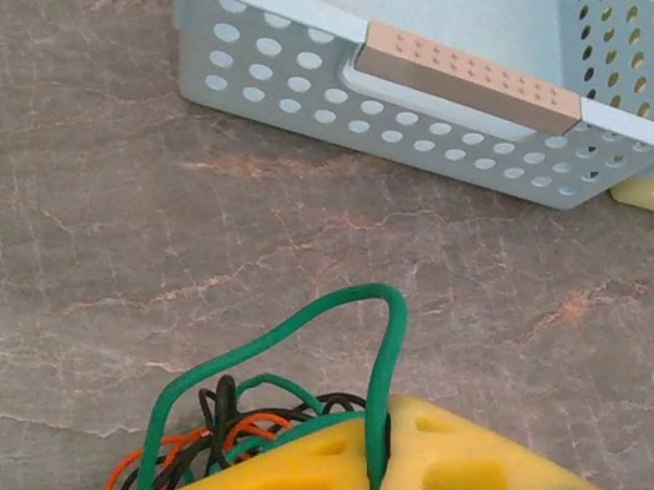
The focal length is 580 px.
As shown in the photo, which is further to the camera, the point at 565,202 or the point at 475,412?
the point at 565,202

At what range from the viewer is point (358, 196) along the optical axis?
0.830 feet

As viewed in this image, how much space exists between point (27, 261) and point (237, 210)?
7.5 cm

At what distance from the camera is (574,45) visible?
30.9 centimetres

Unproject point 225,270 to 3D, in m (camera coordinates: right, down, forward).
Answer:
(-0.038, 0.009, 0.225)

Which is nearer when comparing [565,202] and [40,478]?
[40,478]

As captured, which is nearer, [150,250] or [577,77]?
[150,250]

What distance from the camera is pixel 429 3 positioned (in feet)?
1.00

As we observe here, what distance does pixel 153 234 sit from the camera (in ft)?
0.73

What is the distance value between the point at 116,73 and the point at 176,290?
0.313ft

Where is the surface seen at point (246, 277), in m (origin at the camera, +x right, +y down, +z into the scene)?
(-0.030, 0.012, 0.226)

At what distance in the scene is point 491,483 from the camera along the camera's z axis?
69 mm

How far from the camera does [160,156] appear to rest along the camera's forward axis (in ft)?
0.77

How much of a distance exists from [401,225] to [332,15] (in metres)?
0.11

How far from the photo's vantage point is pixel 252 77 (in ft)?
0.71

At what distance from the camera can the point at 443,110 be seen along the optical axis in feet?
0.70
